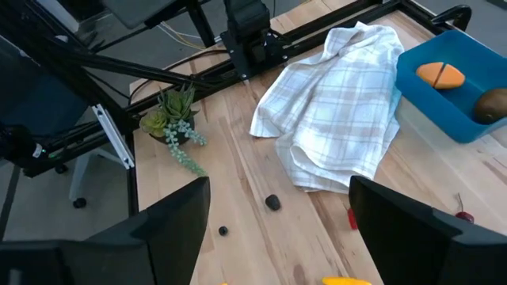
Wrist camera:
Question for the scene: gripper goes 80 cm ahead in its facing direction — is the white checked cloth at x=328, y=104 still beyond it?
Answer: No
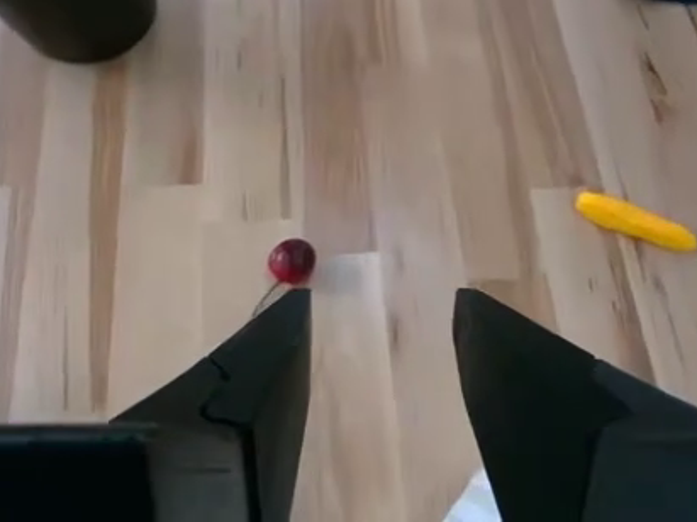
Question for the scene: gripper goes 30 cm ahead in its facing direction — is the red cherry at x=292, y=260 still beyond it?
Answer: No
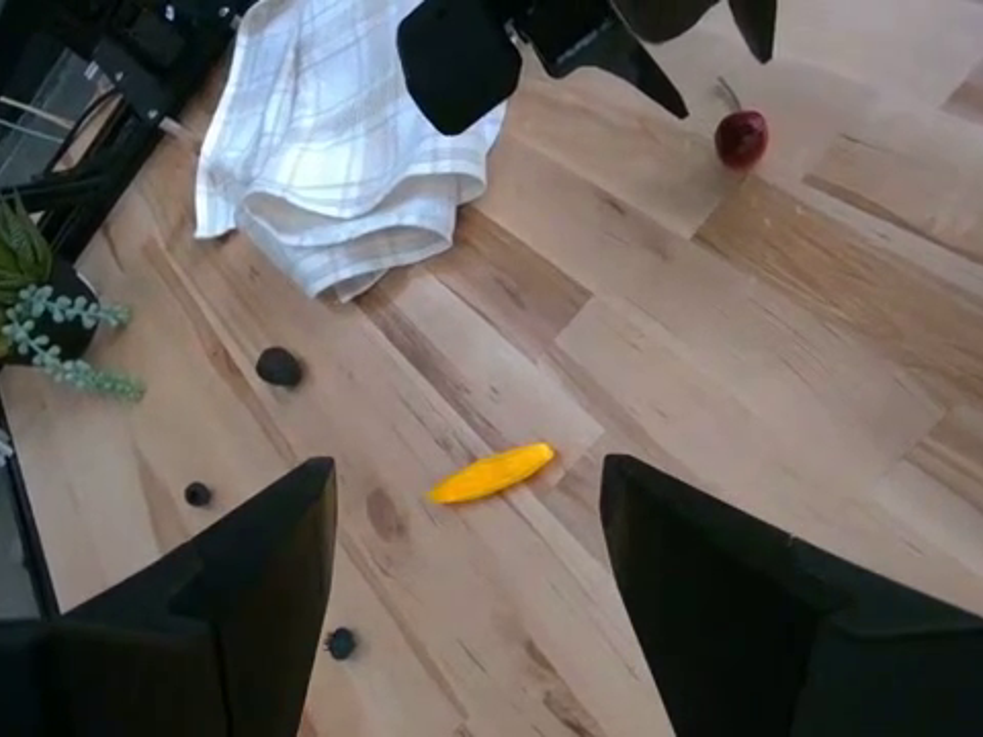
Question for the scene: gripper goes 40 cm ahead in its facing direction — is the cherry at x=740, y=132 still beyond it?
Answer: No
